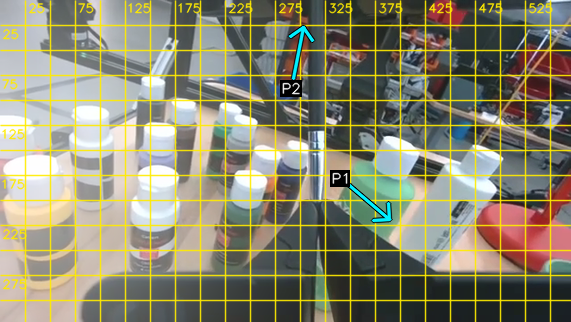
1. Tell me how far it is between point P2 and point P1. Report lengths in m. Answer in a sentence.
The distance is about 2.334 meters.
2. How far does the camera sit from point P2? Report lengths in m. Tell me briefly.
Roughly 2.270 meters.
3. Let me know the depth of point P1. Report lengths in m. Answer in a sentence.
The depth is 0.211 meters.
